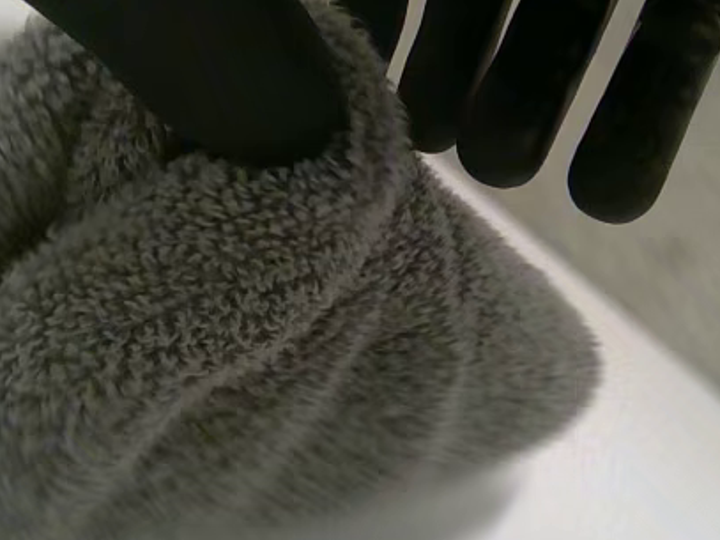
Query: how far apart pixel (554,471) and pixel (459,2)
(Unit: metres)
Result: Approximately 0.259 metres.
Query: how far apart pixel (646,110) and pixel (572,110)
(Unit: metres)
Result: Approximately 0.549 metres.
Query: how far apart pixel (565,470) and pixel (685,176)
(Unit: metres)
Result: Approximately 0.350 metres.
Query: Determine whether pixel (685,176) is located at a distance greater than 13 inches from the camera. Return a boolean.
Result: True
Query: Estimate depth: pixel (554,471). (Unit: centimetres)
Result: Approximately 33.2 centimetres.
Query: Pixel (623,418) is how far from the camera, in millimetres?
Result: Approximately 435 millimetres.
